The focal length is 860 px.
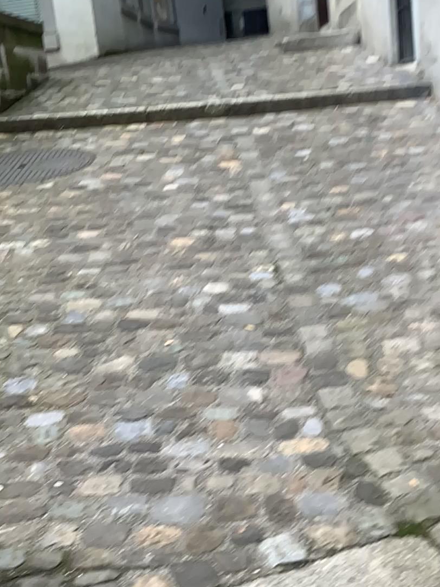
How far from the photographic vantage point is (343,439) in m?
2.06

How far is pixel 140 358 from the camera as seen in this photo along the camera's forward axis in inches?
100

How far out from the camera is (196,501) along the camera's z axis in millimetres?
1884

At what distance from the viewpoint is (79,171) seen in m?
4.63

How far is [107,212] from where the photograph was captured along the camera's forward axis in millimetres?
3892

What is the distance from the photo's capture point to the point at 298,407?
2224mm

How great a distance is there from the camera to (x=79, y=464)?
2.06m

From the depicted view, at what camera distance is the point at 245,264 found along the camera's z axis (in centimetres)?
316

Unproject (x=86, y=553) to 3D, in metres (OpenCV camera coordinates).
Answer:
(-0.27, 0.52, 1.72)

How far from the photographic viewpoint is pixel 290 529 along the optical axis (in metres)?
1.76

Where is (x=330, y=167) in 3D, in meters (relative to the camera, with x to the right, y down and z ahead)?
(0.55, -0.62, 4.27)

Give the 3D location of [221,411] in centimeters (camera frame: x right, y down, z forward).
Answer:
(0, 31, 224)
